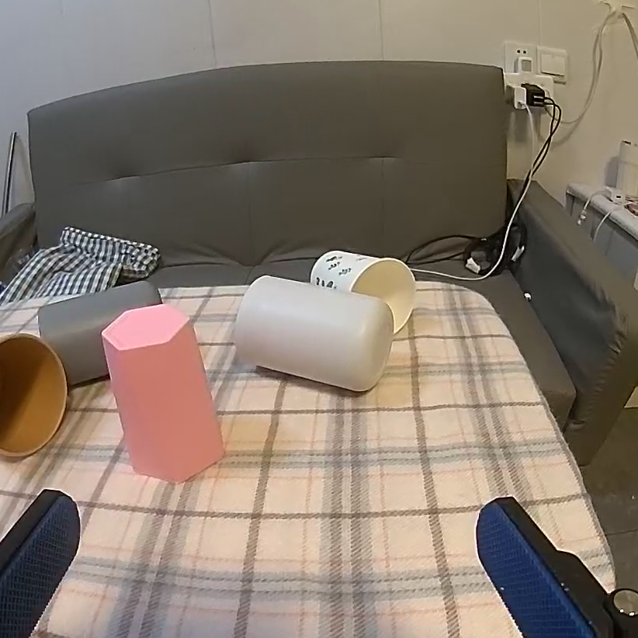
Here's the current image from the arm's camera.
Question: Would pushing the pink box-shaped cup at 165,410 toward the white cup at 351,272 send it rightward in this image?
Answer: yes

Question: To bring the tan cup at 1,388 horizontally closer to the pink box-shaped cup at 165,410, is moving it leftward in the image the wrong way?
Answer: yes

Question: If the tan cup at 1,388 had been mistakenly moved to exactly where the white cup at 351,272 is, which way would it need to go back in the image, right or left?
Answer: left

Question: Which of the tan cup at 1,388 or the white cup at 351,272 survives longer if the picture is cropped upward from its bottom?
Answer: the white cup

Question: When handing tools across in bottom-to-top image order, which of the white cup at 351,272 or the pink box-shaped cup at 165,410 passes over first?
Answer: the pink box-shaped cup

